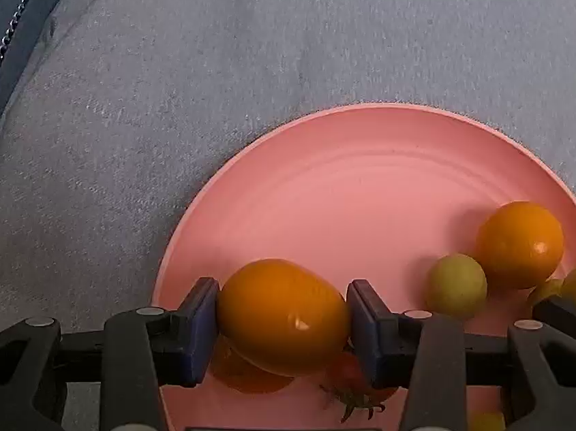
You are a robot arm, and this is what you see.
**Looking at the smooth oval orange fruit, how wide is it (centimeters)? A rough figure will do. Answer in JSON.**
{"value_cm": 4}

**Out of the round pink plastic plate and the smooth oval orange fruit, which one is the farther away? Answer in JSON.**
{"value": "round pink plastic plate"}

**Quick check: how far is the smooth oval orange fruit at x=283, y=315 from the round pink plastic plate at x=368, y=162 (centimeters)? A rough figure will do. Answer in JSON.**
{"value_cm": 11}

